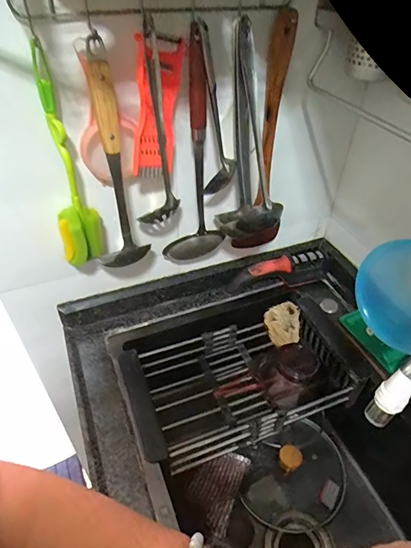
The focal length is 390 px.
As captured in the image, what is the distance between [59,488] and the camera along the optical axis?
0.887 ft

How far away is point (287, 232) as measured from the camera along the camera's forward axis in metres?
0.760

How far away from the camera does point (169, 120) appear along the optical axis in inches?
19.86

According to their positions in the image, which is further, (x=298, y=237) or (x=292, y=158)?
(x=298, y=237)

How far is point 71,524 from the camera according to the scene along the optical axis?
254 mm

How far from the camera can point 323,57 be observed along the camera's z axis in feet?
1.703

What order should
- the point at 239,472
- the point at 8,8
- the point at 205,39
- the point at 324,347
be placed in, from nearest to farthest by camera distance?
the point at 8,8
the point at 205,39
the point at 239,472
the point at 324,347

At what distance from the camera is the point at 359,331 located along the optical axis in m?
0.645

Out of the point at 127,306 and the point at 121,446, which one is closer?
the point at 121,446

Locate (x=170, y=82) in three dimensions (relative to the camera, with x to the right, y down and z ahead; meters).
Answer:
(-0.043, -0.239, 0.480)

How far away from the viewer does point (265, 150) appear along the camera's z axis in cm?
59.8

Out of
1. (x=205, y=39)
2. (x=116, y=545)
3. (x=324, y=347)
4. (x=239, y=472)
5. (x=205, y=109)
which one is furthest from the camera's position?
(x=324, y=347)

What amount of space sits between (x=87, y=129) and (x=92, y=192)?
0.108m

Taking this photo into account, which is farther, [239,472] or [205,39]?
[239,472]

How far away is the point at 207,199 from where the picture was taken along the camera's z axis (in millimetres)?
642

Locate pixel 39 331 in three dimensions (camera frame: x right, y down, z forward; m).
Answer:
(-0.306, 0.105, 0.710)

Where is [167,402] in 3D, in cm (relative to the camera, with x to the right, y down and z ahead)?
(-6.8, 22.8, 68.6)

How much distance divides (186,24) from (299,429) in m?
0.689

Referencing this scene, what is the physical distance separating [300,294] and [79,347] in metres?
0.430

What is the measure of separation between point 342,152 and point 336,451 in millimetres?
546

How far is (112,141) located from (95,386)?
0.384m

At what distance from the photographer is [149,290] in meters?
0.716

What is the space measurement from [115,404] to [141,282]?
22.3cm
